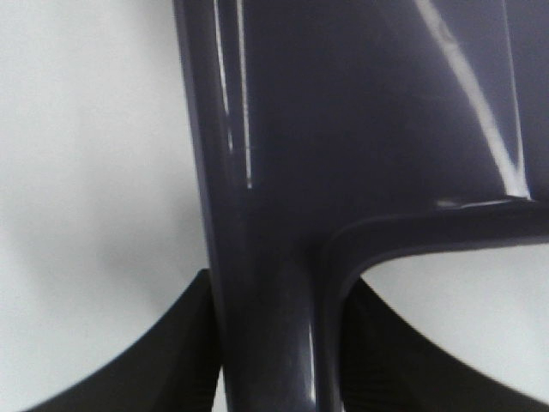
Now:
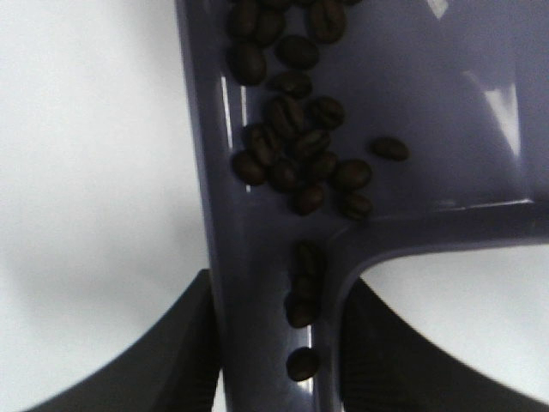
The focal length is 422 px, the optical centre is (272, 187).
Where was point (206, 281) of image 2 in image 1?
on the gripper
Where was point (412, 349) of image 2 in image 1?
on the gripper
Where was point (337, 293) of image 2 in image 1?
on the gripper
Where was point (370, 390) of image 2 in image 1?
on the gripper
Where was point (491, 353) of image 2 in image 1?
[507, 302]
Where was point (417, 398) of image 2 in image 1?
on the gripper
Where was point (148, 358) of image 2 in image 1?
on the gripper
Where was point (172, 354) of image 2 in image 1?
on the gripper
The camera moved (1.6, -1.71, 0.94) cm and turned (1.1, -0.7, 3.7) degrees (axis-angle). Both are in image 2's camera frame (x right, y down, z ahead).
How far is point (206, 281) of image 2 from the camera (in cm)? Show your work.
Match in image 1: it moves with the camera, so can't triangulate
Depth by eye ≈ 10.8 cm
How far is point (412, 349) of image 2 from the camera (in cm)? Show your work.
Match in image 1: it moves with the camera, so can't triangulate
Depth by eye ≈ 7.7 cm
